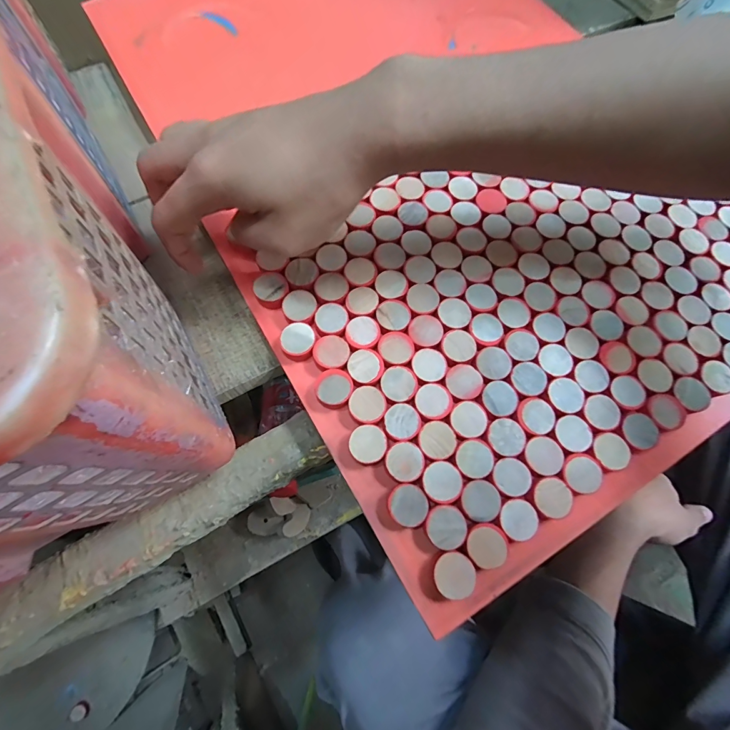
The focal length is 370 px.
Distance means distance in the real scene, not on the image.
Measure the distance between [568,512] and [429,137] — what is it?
0.203 meters

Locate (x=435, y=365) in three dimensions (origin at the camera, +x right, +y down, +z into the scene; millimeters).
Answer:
(44, 0, 226)

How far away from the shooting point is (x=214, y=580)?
18.14 inches

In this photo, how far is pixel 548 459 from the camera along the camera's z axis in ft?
0.689

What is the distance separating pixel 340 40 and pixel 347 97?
25.8 cm

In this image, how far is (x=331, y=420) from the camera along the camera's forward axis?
224 mm

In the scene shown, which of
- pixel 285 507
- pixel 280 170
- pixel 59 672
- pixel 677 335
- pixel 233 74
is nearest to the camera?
pixel 280 170

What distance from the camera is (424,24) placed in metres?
0.356

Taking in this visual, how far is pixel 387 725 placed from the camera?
0.260 metres

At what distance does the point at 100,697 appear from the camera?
1.944 ft

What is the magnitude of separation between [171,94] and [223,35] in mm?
83

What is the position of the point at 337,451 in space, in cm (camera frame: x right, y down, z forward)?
(-1.6, 5.1, 21.7)

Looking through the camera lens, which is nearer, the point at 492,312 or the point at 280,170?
the point at 280,170

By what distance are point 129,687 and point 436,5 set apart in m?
1.024

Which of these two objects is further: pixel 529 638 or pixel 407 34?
pixel 407 34

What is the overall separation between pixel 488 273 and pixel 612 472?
141 mm

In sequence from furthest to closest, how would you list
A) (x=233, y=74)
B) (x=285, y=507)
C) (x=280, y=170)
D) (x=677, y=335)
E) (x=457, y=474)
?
(x=285, y=507) → (x=233, y=74) → (x=677, y=335) → (x=457, y=474) → (x=280, y=170)

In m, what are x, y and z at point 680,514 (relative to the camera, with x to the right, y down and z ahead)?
(0.273, 0.130, 0.319)

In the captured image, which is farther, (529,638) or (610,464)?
(529,638)

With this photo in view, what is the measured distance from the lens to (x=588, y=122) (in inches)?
6.29

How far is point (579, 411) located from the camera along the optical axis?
219mm

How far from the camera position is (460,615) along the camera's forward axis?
19.4 cm

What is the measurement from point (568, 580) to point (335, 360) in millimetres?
238
